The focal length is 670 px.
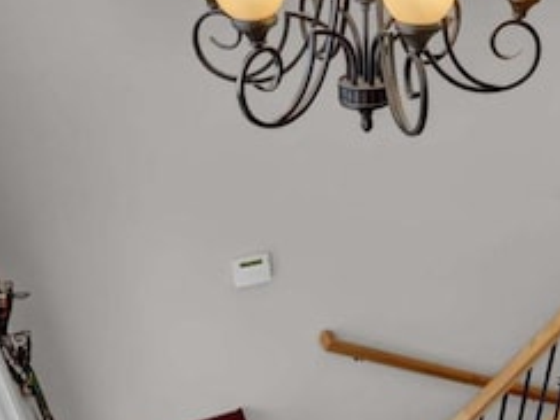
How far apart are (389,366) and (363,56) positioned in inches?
96.2

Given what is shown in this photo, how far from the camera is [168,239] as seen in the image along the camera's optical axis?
277 cm

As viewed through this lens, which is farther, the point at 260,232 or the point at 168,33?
the point at 260,232

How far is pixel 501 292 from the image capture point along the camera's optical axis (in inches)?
137

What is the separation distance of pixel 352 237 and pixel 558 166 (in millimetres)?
1146

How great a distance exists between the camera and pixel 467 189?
3.10m

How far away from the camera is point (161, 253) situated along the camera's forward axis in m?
2.79

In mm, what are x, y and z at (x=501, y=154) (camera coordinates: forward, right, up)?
(3071, 1054, 262)

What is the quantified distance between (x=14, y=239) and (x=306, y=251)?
3.59 feet

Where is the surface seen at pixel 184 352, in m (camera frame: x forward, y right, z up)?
(3.04, -0.39, -0.63)

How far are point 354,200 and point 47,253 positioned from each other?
3.94 ft

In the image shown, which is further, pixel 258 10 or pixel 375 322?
pixel 375 322

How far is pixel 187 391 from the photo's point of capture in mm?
3132

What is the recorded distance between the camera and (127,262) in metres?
2.76

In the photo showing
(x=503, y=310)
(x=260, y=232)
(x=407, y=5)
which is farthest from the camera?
(x=503, y=310)

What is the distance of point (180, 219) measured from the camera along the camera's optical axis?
2.75 metres

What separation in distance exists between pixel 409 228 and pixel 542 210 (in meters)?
0.78

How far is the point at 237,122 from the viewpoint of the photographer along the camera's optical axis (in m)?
2.62

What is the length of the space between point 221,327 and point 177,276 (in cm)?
34

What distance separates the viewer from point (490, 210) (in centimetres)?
319

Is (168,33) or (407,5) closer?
(407,5)

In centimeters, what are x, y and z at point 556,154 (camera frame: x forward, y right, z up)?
(319, 138, 28)

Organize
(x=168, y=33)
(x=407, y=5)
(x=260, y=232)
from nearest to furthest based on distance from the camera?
(x=407, y=5)
(x=168, y=33)
(x=260, y=232)
